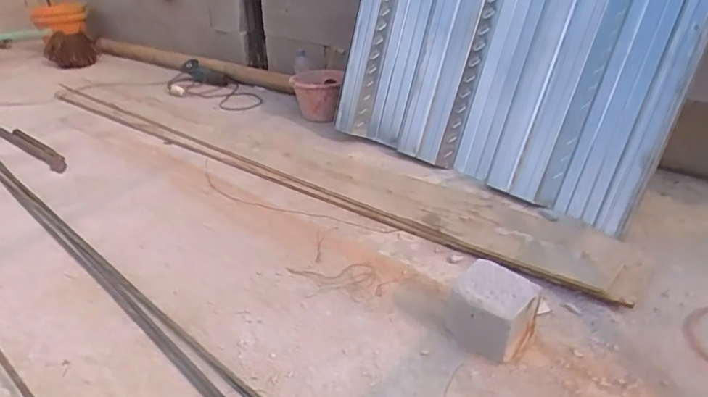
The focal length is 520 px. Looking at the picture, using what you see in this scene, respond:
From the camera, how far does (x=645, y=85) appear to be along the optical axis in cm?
138.3

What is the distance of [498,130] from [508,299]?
86.6cm

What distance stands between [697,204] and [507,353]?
0.902 meters

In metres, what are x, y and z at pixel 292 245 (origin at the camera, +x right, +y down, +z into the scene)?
(-0.167, 0.127, 1.406)

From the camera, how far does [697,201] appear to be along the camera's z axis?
1.500 meters

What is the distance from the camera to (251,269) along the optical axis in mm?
1331

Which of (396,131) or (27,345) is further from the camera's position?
(396,131)

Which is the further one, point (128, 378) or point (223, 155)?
point (223, 155)

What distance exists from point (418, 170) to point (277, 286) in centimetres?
84.2

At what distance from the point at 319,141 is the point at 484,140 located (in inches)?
27.19

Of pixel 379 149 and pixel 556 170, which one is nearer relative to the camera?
pixel 556 170

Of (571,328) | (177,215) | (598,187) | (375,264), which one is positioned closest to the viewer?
(571,328)

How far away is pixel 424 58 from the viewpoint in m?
1.860

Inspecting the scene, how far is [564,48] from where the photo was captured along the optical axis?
4.879 feet

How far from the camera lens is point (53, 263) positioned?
129.2 centimetres

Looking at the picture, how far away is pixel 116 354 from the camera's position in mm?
988

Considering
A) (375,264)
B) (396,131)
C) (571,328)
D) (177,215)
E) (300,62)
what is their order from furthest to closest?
(300,62), (396,131), (177,215), (375,264), (571,328)

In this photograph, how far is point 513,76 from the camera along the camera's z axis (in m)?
1.658

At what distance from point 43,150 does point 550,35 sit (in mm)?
1909

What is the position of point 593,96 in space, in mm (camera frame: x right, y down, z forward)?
(678, -288, 1461)

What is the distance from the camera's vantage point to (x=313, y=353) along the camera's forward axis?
3.277ft

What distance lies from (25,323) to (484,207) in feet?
3.849

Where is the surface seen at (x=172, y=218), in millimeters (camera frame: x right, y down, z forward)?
(-550, 60, 1565)
